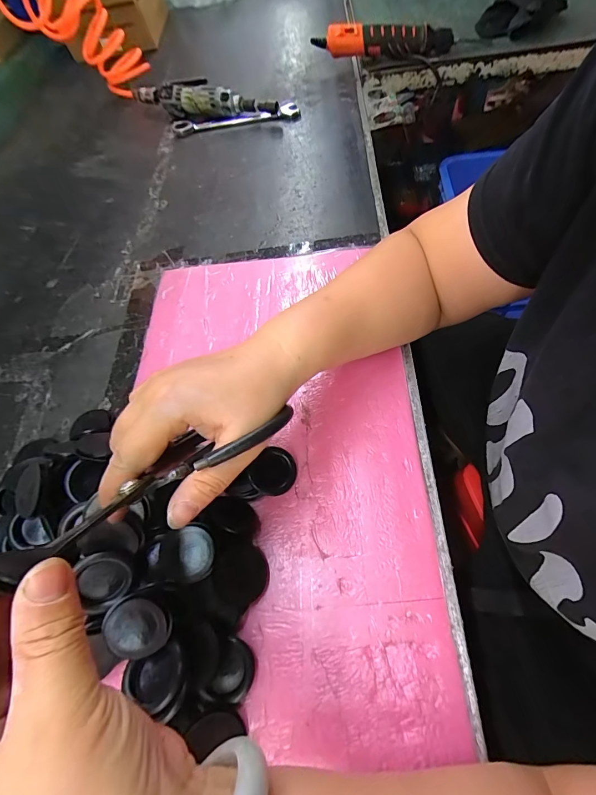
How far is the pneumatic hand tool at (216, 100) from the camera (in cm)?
62.8
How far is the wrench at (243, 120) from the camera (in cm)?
63.5
